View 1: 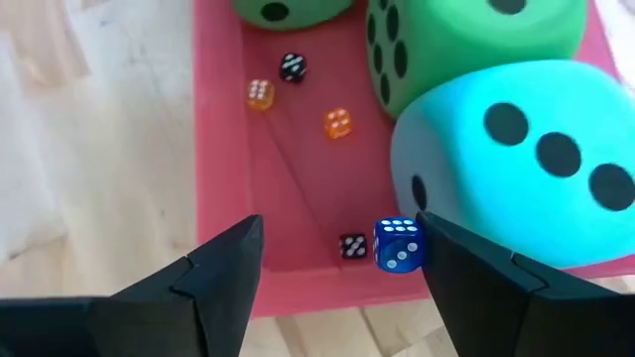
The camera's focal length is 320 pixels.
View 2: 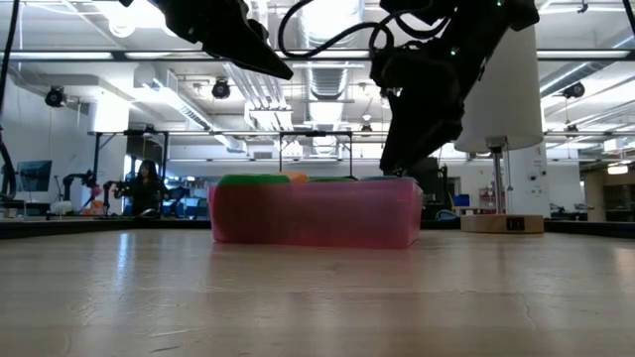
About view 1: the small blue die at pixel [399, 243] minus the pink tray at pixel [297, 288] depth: -83 mm
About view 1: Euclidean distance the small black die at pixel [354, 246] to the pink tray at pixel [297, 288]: 39 mm
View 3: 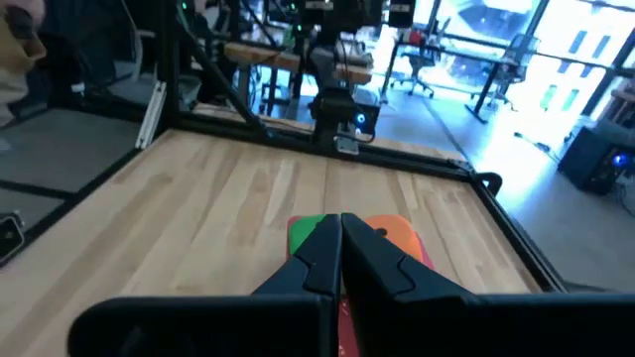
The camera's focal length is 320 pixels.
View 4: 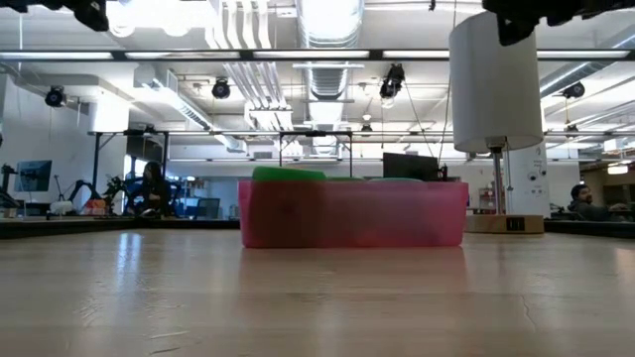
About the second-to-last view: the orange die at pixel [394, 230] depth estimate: 408 mm
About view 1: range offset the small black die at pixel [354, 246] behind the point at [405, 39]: 38 mm
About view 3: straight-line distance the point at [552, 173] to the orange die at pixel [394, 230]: 3636 mm
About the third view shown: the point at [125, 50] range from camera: 2326 mm
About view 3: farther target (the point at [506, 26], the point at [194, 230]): the point at [506, 26]
